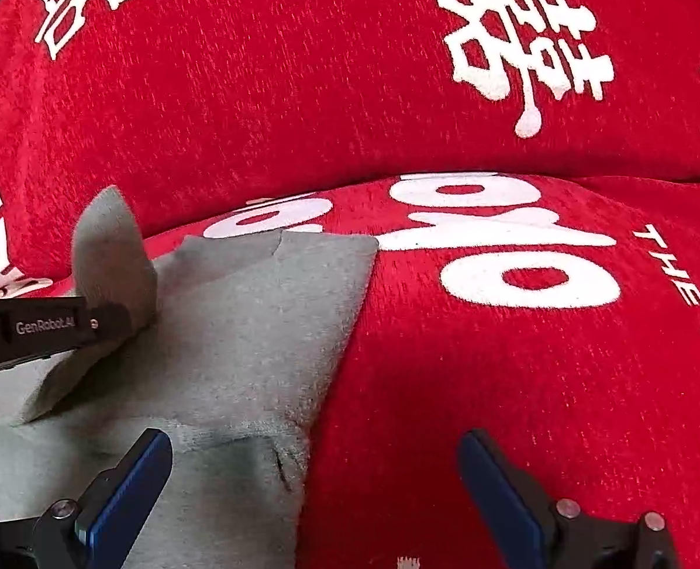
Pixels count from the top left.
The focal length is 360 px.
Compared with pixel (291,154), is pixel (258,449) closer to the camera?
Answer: Yes.
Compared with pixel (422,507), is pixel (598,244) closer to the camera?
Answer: No.
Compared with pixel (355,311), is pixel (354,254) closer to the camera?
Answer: No.
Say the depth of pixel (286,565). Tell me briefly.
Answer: About 99 millimetres.
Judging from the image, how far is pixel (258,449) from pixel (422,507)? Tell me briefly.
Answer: approx 72 millimetres
